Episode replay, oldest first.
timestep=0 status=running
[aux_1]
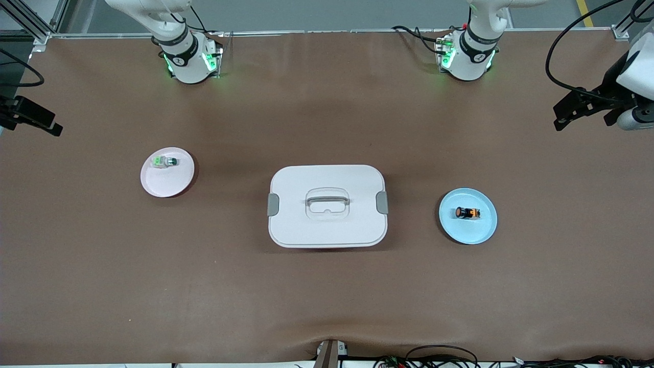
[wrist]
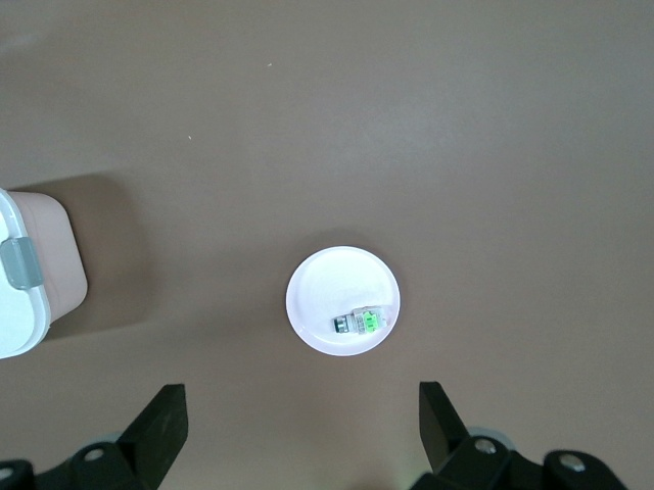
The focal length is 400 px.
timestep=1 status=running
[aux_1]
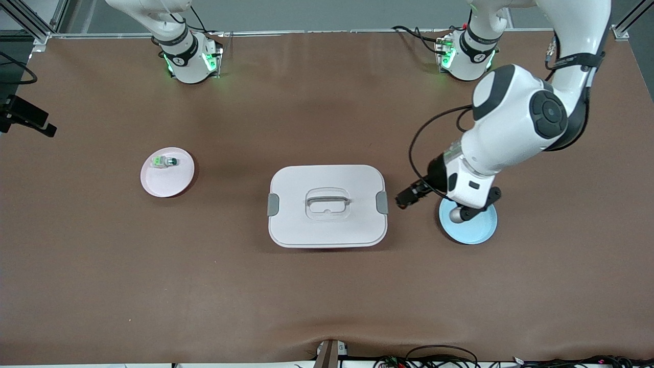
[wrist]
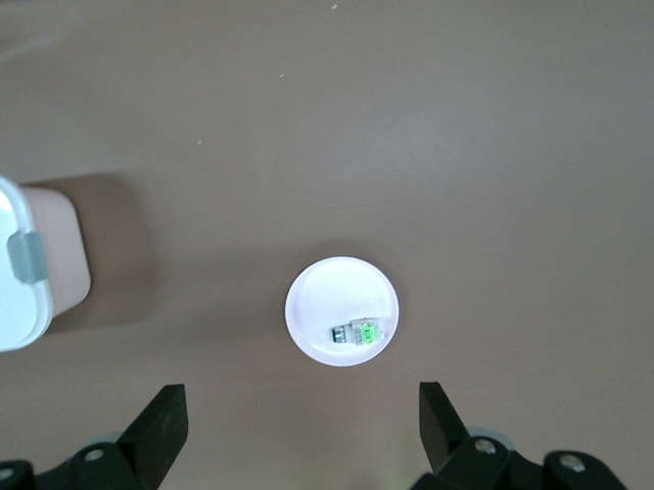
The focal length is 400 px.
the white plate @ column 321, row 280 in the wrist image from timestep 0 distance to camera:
25.5 inches
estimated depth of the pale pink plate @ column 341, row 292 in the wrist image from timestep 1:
25.6 inches
